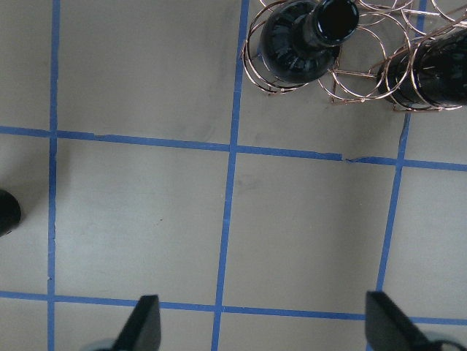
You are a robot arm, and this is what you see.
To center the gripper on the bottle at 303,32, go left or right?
right
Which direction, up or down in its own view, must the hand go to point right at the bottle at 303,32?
up
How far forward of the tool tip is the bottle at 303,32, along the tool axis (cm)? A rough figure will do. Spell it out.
nine centimetres
